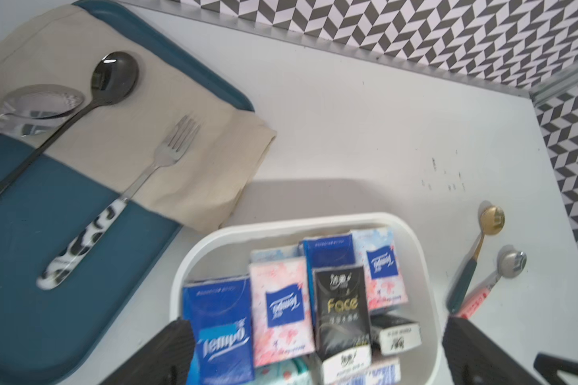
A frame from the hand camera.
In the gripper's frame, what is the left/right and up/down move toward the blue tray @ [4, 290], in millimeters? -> It's 240 mm left and 90 mm down.
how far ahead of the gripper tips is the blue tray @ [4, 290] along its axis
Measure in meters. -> About 0.089 m.
